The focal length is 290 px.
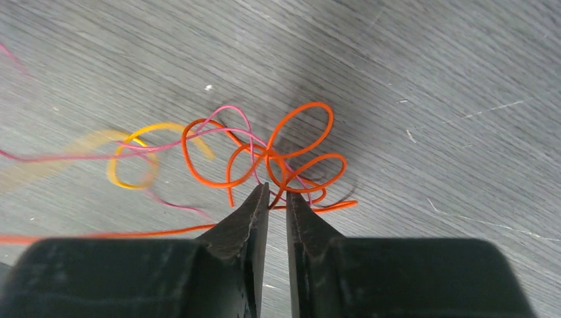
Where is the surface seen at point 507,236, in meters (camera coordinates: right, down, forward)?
(0.128, 0.043, 0.160)

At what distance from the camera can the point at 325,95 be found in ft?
0.42

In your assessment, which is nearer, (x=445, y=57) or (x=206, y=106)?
(x=445, y=57)

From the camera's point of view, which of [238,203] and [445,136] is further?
[238,203]

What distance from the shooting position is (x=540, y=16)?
0.10m

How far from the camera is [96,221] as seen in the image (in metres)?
0.21

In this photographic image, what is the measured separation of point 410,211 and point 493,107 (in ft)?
0.22

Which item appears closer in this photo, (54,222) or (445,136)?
(445,136)

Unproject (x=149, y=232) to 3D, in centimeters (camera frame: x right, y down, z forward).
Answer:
(-9.9, 5.4, 21.2)

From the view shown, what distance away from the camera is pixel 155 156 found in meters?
0.17

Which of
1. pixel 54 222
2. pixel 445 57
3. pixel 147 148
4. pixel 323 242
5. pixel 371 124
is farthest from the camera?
pixel 54 222

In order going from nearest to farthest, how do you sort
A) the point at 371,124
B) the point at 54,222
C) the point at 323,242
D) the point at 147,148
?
the point at 323,242 < the point at 371,124 < the point at 147,148 < the point at 54,222

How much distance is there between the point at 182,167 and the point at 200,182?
0.01 meters

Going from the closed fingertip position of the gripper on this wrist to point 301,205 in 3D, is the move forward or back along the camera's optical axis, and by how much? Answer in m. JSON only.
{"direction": "back", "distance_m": 0.037}

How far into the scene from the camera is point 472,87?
11.5 centimetres

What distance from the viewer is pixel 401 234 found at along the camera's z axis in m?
0.17

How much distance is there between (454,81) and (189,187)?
14.9 cm

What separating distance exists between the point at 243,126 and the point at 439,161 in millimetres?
98

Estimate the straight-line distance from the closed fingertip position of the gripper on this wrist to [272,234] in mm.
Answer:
53

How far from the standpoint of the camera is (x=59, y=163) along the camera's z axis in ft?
0.59

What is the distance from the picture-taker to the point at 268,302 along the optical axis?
0.25 metres

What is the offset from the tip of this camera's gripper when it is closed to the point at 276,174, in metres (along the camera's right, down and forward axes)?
(0.000, -0.009, 0.007)

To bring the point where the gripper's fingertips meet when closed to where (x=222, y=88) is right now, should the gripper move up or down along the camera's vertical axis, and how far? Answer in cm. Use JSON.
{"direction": "up", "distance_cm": 5.0}

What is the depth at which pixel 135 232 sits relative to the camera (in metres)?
0.21

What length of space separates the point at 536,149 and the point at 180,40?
0.540 ft

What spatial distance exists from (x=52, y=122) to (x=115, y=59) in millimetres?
66

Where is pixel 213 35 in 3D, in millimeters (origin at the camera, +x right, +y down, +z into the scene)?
(-29, -52, 119)
